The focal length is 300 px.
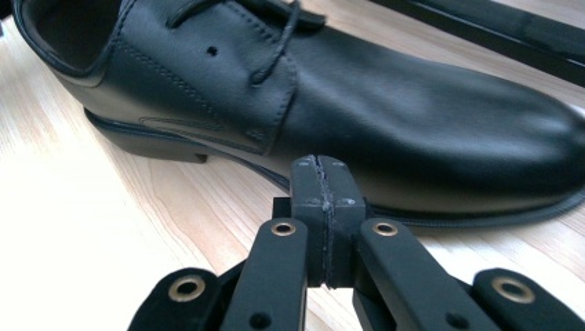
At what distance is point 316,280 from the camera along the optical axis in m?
0.08

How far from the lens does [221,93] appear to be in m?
0.13

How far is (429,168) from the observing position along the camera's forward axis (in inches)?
4.82

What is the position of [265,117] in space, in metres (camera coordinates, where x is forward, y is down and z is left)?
(0.128, -0.020, 0.011)

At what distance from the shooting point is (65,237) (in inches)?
7.62

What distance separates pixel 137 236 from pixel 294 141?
12.6 centimetres

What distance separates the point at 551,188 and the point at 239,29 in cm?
14.5

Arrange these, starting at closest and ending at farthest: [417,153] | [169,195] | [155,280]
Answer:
[417,153] → [155,280] → [169,195]

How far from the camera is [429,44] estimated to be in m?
0.21

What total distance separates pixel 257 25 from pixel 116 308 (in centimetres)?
16.6

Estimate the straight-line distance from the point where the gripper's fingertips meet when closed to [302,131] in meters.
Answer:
0.02

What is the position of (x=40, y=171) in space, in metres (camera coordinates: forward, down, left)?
(0.226, 0.005, 0.190)

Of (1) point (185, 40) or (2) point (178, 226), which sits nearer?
(1) point (185, 40)

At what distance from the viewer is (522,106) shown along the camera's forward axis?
127 millimetres

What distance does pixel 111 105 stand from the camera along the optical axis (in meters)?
0.15

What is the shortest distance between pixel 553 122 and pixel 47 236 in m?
0.29

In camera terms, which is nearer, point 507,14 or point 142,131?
point 142,131

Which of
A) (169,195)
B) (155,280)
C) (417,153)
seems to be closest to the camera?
(417,153)

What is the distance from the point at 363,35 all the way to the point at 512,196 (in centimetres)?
15.9

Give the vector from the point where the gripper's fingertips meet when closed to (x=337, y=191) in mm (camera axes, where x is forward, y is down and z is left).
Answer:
(-29, 1, -4)

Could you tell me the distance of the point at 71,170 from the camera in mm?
220

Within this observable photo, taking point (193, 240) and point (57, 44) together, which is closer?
point (57, 44)

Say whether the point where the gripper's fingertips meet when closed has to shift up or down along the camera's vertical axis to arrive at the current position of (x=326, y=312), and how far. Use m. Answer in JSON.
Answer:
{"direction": "down", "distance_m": 0.065}

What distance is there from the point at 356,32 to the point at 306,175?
0.18 metres

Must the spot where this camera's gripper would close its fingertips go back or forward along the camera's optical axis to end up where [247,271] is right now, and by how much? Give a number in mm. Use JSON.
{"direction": "back", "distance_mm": 54}

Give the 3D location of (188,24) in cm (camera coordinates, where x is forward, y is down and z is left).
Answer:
(12.5, -5.9, 4.3)

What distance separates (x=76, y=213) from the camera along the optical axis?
20.1 cm
